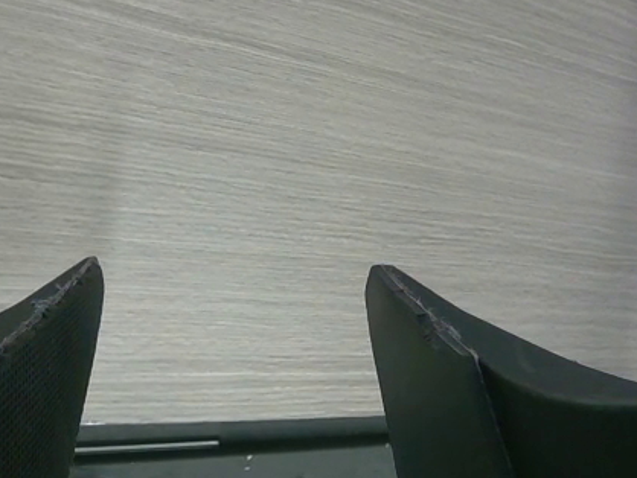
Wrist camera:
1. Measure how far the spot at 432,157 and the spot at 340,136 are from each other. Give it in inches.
3.0in
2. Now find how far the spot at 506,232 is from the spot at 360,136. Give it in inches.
6.0in
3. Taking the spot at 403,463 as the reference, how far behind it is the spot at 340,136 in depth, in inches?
10.3in
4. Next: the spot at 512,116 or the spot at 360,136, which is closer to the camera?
the spot at 360,136
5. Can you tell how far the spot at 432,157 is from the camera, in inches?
16.8in
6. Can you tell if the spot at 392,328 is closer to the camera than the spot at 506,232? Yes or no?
yes
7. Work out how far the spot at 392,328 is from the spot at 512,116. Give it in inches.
14.8in
